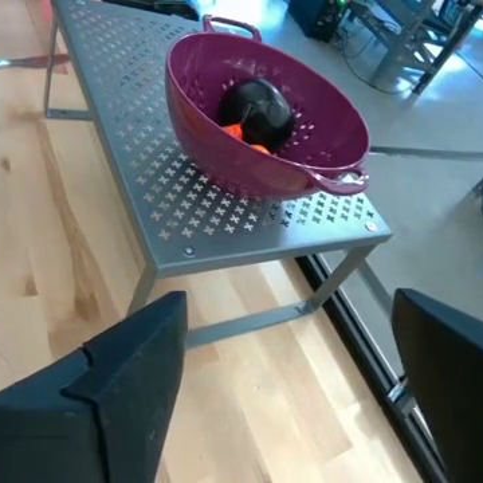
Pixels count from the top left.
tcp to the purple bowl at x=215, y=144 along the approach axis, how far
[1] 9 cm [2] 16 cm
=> 2
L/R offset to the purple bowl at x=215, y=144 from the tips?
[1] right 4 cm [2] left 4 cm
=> 2
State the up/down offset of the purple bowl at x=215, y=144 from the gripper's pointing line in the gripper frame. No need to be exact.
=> up 2 cm
